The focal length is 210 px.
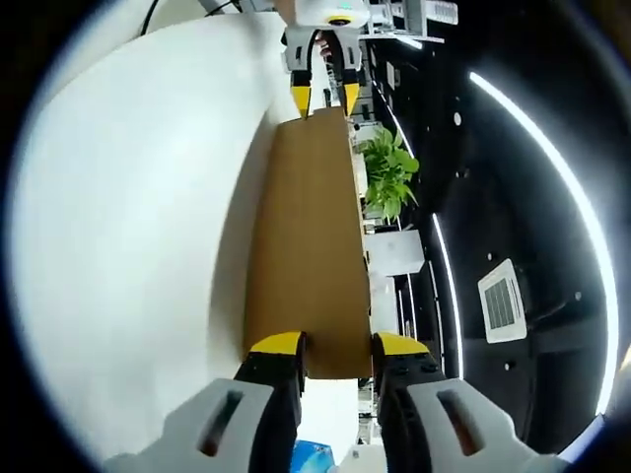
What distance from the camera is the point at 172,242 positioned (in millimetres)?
85

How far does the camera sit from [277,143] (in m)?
0.223

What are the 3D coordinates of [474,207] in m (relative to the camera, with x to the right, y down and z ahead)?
(2.186, -0.508, 2.630)

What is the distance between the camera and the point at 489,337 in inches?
78.47

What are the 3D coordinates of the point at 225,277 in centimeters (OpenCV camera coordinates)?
(-7.5, 2.6, 12.9)

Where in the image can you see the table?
(128, 217)

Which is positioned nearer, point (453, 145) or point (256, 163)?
point (256, 163)

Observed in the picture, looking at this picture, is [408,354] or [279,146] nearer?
[408,354]

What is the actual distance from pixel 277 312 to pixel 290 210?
0.270 feet

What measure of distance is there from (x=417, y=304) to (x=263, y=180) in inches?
247.63

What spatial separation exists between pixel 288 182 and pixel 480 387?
4.051m

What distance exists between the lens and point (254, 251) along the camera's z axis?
162 mm

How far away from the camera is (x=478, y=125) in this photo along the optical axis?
6.636 ft

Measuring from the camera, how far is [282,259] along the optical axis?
0.149 metres

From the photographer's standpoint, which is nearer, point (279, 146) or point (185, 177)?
point (185, 177)

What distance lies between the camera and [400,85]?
13.354ft

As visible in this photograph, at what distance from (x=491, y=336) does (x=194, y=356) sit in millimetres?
3148

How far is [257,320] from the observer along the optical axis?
0.134 m
